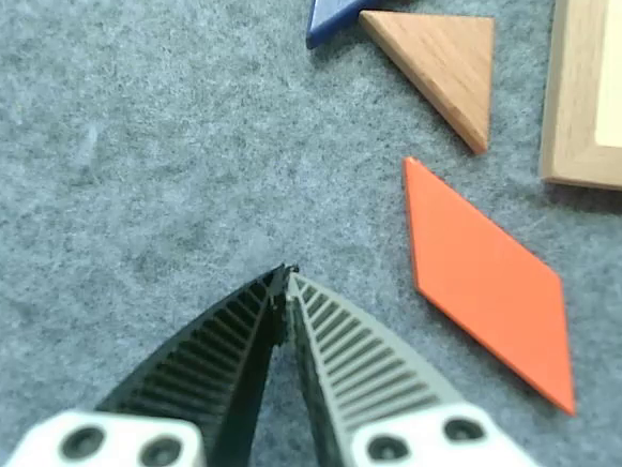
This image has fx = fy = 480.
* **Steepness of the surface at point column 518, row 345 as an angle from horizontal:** 1 degree
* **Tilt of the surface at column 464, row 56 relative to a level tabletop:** 1 degree
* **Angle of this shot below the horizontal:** 88 degrees
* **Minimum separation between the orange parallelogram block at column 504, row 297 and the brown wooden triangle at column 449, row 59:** 0.5in
